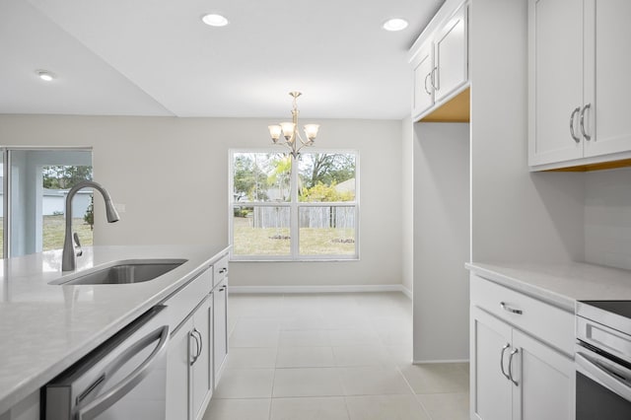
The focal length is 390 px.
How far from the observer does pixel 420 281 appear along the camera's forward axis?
2.94 m

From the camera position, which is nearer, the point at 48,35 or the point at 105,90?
the point at 48,35

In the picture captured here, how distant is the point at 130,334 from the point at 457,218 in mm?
2478

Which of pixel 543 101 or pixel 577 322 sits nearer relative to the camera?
pixel 577 322

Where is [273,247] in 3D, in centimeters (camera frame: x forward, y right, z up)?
(546, -59, -53)

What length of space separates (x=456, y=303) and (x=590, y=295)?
5.58ft

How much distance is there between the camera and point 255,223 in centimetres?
546

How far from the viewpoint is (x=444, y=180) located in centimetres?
295

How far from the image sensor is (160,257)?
2.20 metres

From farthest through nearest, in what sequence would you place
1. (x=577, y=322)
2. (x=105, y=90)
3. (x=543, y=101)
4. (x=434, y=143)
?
(x=105, y=90) > (x=434, y=143) > (x=543, y=101) > (x=577, y=322)

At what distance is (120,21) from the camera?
2.49 meters

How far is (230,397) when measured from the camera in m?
2.46

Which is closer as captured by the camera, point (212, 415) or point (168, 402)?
point (168, 402)

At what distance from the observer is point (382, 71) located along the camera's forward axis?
3498 millimetres

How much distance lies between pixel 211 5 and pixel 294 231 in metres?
3.47

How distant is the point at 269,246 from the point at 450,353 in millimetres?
3064

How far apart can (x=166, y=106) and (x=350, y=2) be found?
3.12 meters

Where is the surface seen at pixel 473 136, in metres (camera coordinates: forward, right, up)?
(2.05, 0.83, 0.39)

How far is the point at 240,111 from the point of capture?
5.01 metres

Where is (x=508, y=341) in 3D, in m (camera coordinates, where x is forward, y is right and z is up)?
(1.66, 0.82, -0.56)

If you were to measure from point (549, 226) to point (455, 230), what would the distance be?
93 cm

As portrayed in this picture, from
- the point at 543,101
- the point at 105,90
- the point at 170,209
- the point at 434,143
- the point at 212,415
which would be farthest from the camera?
the point at 170,209

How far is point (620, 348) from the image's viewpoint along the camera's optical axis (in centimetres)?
105
